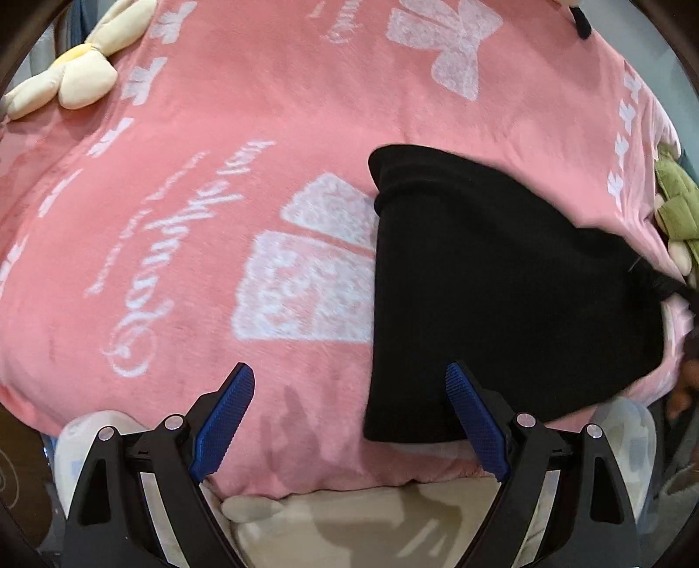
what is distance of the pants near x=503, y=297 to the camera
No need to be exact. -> around 0.15 meters
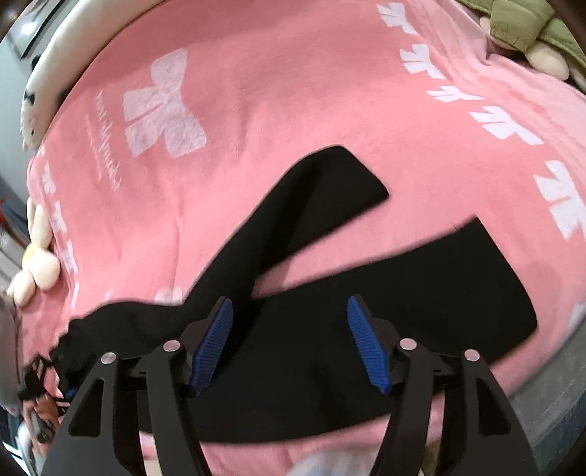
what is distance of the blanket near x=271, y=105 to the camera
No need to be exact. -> around 0.42 meters
